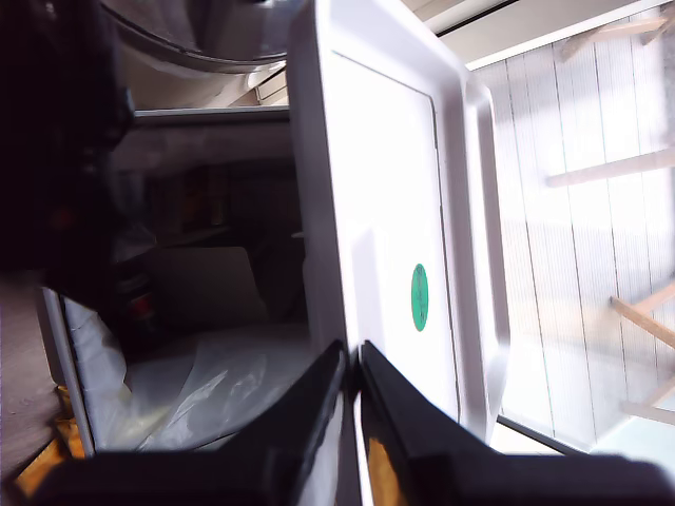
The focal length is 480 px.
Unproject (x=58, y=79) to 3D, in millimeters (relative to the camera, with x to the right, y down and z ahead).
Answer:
(-101, -61, 170)

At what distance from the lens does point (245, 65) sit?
0.36 m

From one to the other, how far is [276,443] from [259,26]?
350 millimetres

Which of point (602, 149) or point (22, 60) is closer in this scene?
point (22, 60)

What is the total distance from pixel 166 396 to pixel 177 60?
248 mm

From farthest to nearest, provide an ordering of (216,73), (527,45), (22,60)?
1. (527,45)
2. (216,73)
3. (22,60)

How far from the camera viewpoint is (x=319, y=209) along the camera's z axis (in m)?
0.13

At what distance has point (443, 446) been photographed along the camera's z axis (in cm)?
7.9

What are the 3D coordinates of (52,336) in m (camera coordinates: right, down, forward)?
(-0.195, 0.056, 0.322)

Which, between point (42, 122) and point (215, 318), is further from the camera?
point (215, 318)

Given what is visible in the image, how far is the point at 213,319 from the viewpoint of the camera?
1.814ft

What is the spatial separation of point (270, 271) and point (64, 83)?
1.183 ft

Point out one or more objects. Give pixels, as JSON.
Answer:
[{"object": "raised lid", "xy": [389, 242]}]

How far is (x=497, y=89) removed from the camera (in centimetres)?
58.2

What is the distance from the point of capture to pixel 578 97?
1.708 ft

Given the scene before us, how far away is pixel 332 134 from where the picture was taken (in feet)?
0.39

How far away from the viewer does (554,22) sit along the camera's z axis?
478 mm

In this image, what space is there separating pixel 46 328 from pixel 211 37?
0.23 m
